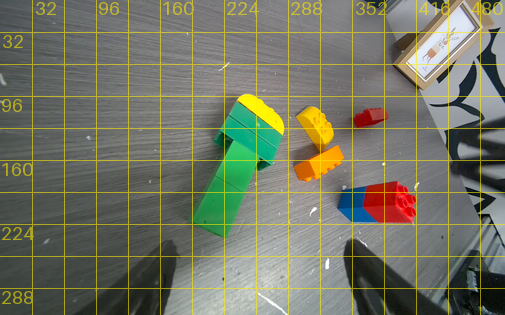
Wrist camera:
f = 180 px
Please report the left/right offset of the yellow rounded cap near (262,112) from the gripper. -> It comes to 0.7 cm to the right.
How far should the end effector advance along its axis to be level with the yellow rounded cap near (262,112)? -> The yellow rounded cap near (262,112): 13.1 cm.
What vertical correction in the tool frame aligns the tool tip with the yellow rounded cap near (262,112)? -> A correction of 3.6 cm up.
